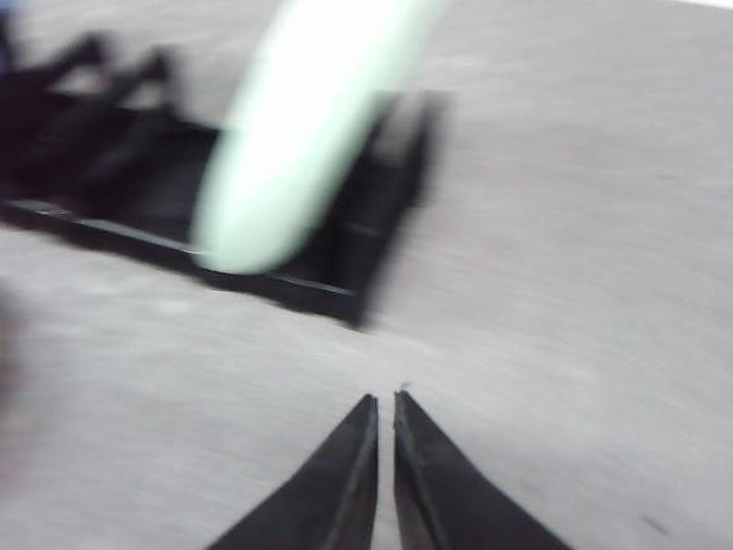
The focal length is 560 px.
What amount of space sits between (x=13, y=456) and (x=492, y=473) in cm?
21.4

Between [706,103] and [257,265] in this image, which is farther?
[706,103]

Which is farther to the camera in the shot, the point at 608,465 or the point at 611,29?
the point at 611,29

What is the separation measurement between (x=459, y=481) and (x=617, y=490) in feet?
0.655

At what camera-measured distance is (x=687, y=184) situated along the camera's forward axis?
1.252 ft

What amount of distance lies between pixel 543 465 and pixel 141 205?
27.5cm

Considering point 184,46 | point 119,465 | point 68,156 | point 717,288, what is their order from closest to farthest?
point 119,465, point 68,156, point 717,288, point 184,46

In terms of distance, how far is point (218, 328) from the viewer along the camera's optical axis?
30.3 cm

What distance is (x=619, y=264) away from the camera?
33.4cm

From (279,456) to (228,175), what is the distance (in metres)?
0.131

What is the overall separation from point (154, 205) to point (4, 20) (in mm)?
174

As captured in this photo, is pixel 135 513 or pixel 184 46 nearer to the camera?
pixel 135 513

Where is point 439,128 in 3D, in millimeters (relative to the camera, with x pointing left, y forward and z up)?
(-55, 421, 110)

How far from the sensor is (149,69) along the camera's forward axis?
0.343m

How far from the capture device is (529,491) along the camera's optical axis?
24.7 cm

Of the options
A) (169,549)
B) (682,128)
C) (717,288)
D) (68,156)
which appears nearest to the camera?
(169,549)

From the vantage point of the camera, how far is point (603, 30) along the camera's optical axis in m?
0.519

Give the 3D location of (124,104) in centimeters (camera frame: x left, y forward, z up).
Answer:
(15.9, 38.0, 11.2)

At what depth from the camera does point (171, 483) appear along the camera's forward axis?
24.9 centimetres

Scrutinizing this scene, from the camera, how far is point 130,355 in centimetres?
29.1

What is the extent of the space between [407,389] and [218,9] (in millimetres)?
424

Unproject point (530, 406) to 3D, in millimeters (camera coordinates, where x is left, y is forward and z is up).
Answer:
(-80, 274, -64)

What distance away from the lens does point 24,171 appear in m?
0.348
